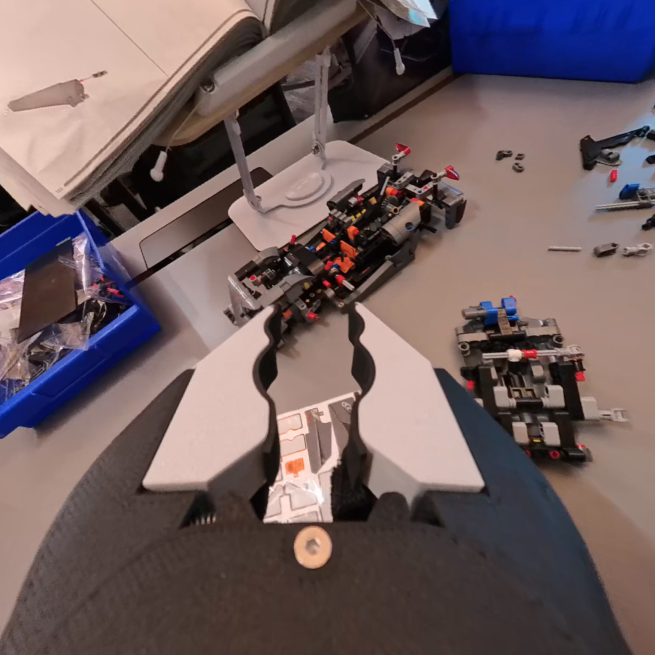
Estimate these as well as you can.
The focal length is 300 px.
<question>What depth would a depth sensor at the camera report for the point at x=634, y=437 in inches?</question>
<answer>Somewhere near 7.9 inches.</answer>
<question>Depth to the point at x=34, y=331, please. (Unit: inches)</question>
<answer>About 12.8 inches from the camera.</answer>
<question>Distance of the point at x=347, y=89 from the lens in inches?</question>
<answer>20.1 inches, roughly.</answer>
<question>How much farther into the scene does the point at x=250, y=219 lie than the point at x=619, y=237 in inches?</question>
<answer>Approximately 6.7 inches.</answer>
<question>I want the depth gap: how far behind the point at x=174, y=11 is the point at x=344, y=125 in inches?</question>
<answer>12.0 inches farther.</answer>
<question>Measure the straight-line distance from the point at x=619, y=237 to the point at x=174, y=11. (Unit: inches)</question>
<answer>That's roughly 16.5 inches.</answer>
